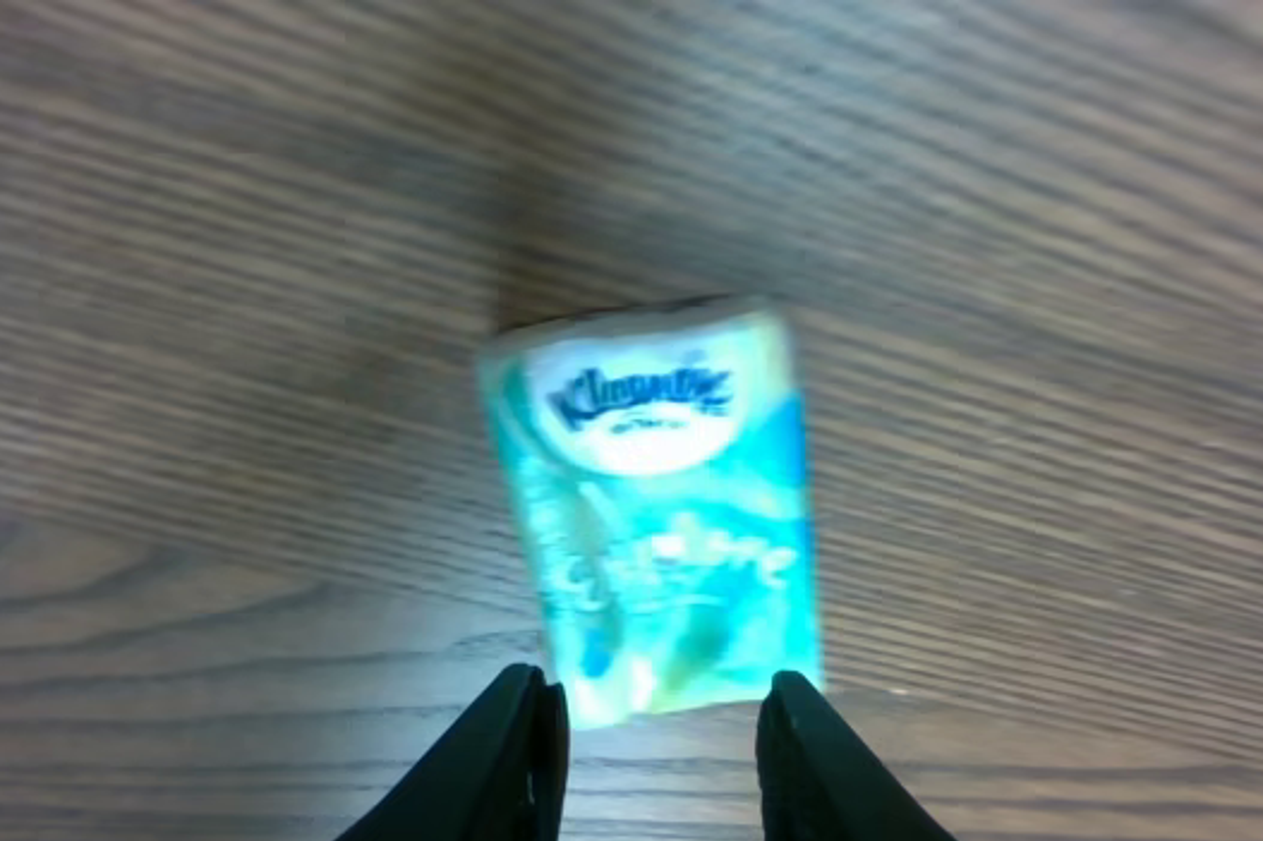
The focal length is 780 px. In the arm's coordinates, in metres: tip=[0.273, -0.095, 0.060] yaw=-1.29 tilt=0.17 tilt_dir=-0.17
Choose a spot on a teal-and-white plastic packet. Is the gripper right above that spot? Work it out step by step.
Teal-and-white plastic packet: at (643, 396)
Going straight down, the gripper lands at: (631, 555)
Error right in the image ≈ 0.002 m
Error up in the image ≈ 0.029 m
Image right, in the arm's axes = (cos(yaw), sin(yaw)) = (cos(-1.29), sin(-1.29)) = (0.277, -0.961)
Image up, in the arm's axes = (-sin(yaw), cos(yaw)) = (0.961, 0.277)
Move = error right * image right + error up * image up = 0.002 * (0.277, -0.961) + 0.029 * (0.961, 0.277) = (0.028, 0.006) m
New position = tip + move = (0.273, -0.095) + (0.028, 0.006) = (0.301, -0.089) m
Distance to move = sqrt(0.028^2 + 0.006^2) = 0.029 m
Lined up (within 0.02 m)? 0.029 >= 0.02, so no
